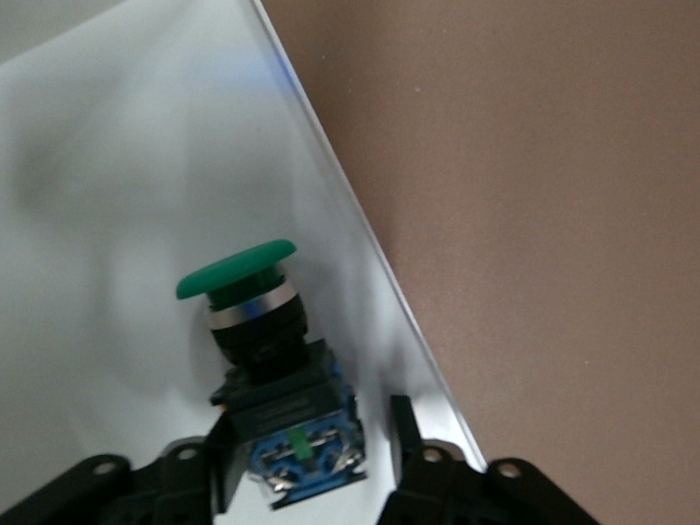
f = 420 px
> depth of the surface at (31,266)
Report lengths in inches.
6.0 inches
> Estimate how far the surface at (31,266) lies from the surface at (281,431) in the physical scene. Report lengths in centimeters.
11.0 centimeters
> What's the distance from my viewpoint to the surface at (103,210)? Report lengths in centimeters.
15.0 centimeters
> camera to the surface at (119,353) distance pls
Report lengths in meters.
0.154 meters
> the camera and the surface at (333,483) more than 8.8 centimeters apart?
Yes
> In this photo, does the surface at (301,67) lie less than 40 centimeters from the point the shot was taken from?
Yes
